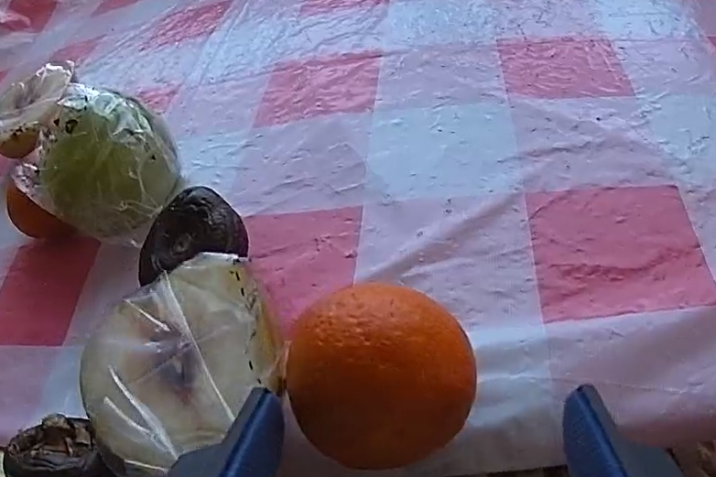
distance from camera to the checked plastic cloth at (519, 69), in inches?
About 9.7 inches
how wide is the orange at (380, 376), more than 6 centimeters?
No
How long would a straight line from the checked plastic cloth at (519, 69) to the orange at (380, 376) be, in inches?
About 7.0 inches
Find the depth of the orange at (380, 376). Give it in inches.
About 4.7 inches
